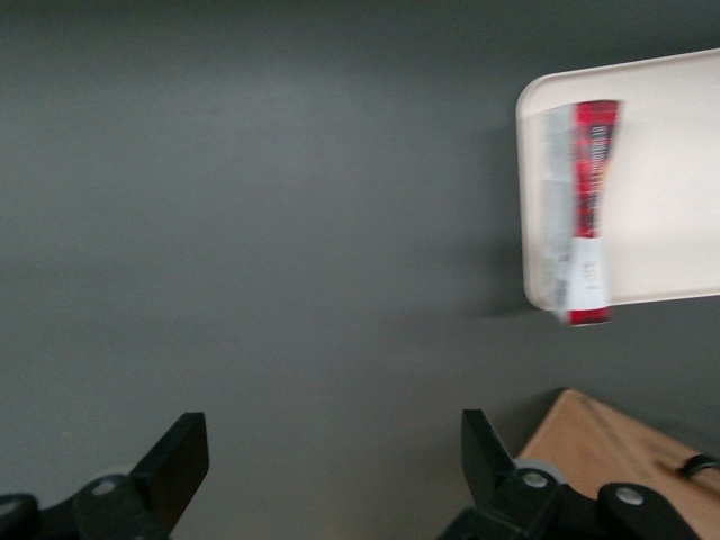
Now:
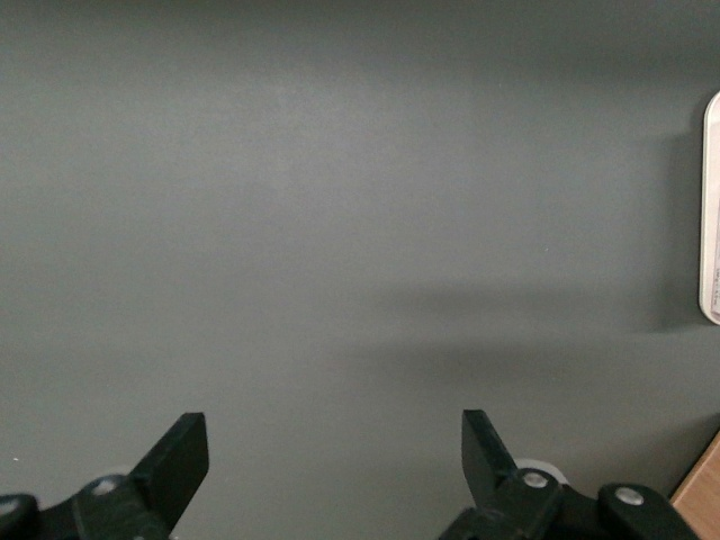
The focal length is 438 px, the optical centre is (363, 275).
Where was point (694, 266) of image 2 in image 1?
[521, 254]
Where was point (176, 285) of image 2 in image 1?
[52, 281]
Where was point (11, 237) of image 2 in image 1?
out of view
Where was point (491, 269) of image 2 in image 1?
[330, 261]
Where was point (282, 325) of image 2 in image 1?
[150, 315]
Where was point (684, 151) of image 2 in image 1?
[502, 144]
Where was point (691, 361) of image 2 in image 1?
[524, 343]
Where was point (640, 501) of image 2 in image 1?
on the gripper
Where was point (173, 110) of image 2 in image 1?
[25, 120]
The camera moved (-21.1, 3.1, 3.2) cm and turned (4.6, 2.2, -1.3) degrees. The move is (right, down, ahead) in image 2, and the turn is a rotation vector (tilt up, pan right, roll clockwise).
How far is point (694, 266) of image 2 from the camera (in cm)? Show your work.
In image 1: (521, 254)
Lens distortion: small
Corrected for the turn = (521, 254) rotated by (-4.6, -2.2, 1.3) degrees = (502, 293)
Disparity in x = 502 - 694 = -192 px
Pixels from centre = 502 - 363 = 139 px
Depth = (focal length * move right - pixels from centre * move ahead) / disparity = (438 * (-21.1) - 139 * 3.2) / (-192) = (-9241.8 - 444.8) / (-192) = -9686.6 / (-192) = 50.5 cm
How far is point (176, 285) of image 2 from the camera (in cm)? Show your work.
In image 1: (52, 281)
Lens distortion: small
Corrected for the turn = (52, 281) rotated by (-4.6, -2.2, 1.3) degrees = (24, 309)
Disparity in x = 24 - 176 = -152 px
Pixels from centre = 24 - 363 = -339 px
Depth = (focal length * move right - pixels from centre * move ahead) / disparity = (438 * (-21.1) - (-339) * 3.2) / (-152) = (-9241.8 - (-1084.8)) / (-152) = -8157 / (-152) = 53.7 cm
